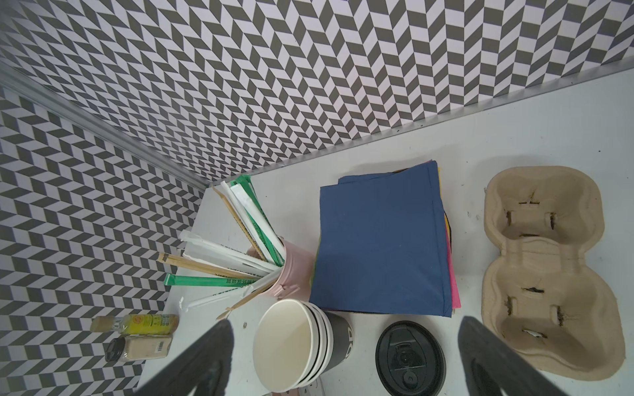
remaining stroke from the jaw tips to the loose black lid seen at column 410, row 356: 11cm
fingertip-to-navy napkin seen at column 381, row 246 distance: 25cm
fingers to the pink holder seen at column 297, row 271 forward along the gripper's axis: 21cm
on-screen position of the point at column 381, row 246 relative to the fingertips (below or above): above
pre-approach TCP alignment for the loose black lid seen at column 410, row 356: 10cm right and 20cm down
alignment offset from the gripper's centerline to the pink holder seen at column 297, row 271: 5cm left and 17cm down
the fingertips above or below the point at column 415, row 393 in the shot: above
